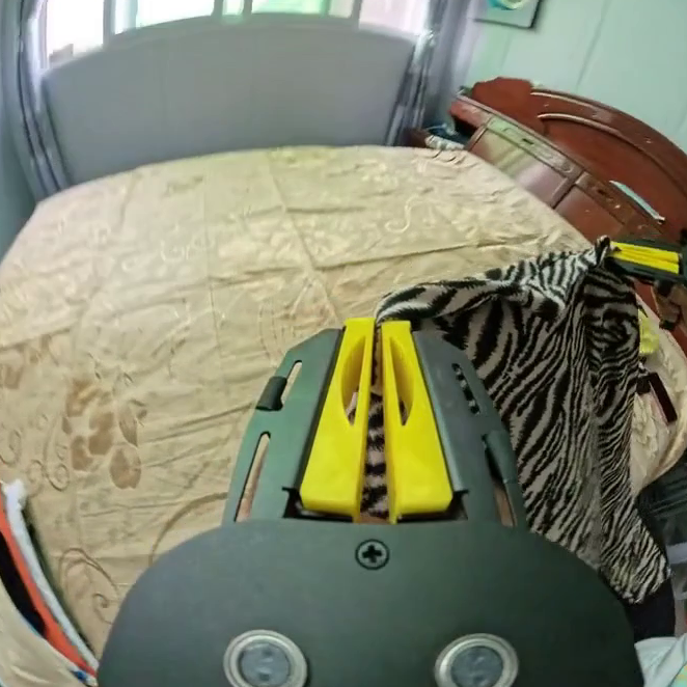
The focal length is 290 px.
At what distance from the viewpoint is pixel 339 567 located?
0.156 feet

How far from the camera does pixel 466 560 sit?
46 mm

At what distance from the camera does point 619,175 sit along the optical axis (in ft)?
2.831

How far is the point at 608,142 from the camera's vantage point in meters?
0.863
